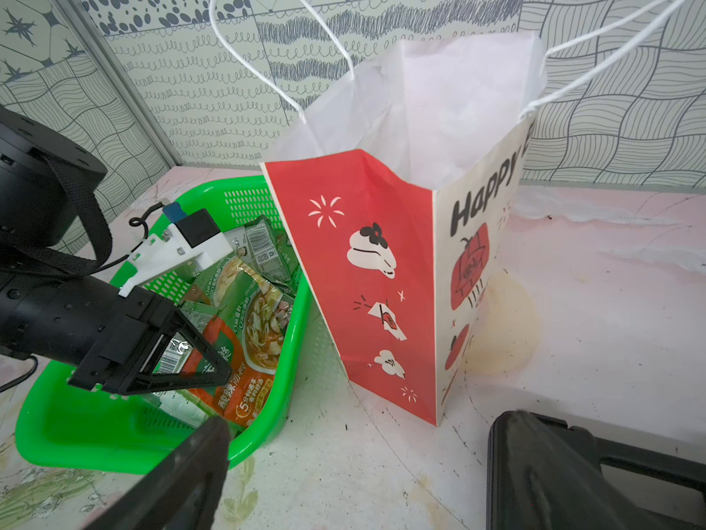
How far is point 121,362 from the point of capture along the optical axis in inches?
8.05

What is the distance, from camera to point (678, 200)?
42.0 centimetres

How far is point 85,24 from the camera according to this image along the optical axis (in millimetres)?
606

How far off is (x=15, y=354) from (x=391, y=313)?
24.9 centimetres

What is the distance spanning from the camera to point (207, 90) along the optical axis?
63.3cm

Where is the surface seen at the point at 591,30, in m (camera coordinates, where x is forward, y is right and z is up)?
(0.366, 0.310, 0.283)

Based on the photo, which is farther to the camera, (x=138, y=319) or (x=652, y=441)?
(x=652, y=441)

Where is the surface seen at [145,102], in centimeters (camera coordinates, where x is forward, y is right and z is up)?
(71.6, -49.0, 36.0)

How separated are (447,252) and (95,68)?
2.849 feet

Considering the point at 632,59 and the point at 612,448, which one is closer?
the point at 612,448

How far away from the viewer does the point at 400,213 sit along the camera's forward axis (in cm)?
14.6

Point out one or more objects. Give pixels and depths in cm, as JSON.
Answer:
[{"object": "bag", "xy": [357, 274], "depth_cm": 21.2}]

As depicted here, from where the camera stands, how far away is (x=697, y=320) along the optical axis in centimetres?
31.5

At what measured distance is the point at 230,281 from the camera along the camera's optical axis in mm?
404

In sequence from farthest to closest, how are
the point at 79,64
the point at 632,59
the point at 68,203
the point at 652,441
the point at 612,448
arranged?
the point at 79,64, the point at 632,59, the point at 652,441, the point at 612,448, the point at 68,203

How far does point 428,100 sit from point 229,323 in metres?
0.320

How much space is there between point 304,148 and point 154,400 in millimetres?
324

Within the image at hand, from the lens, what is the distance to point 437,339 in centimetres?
19.2
